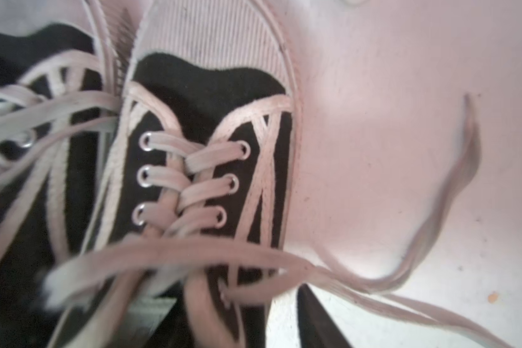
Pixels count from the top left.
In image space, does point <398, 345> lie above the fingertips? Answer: No
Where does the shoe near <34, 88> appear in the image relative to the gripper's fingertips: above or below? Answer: Above
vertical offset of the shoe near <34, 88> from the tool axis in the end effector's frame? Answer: Up by 7.8 cm
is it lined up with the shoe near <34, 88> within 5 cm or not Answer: No
